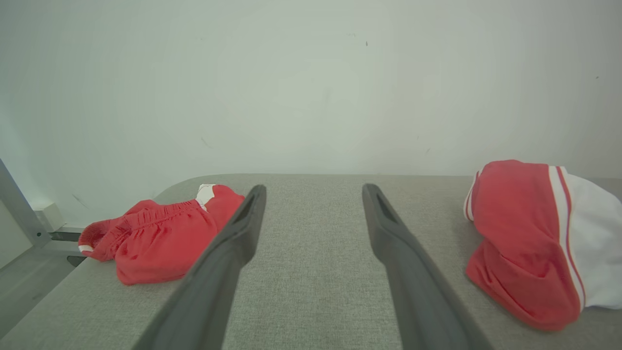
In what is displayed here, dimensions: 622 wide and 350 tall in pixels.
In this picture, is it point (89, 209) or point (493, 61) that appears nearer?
point (493, 61)

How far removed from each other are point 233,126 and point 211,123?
0.058 m

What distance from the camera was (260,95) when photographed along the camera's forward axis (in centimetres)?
55.8

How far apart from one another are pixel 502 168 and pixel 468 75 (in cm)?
36.1

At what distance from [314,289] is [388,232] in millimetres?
173

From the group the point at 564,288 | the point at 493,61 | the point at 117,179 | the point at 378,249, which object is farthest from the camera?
the point at 117,179

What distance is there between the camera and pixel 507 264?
0.680 feet

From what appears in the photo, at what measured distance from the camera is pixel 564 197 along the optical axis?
0.729 feet

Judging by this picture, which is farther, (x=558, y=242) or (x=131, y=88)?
(x=131, y=88)

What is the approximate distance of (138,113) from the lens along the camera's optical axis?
586mm

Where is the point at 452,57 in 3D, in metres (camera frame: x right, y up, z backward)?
(0.307, 0.281, -0.507)

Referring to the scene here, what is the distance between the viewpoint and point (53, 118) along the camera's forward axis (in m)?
0.597

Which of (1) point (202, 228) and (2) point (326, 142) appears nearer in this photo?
(1) point (202, 228)

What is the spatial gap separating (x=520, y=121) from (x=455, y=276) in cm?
53.9

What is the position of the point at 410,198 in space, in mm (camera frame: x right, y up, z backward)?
(157, -22, -376)

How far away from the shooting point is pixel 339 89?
0.545 meters

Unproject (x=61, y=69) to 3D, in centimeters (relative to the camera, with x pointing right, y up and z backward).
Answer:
(-61.9, 28.6, -54.3)

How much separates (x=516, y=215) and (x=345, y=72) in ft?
1.422

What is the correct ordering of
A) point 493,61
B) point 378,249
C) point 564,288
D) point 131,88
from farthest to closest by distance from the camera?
point 131,88 > point 493,61 > point 564,288 > point 378,249

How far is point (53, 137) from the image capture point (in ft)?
2.037

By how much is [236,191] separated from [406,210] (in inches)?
10.96

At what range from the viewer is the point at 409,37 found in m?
0.496

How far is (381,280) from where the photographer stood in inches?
9.47
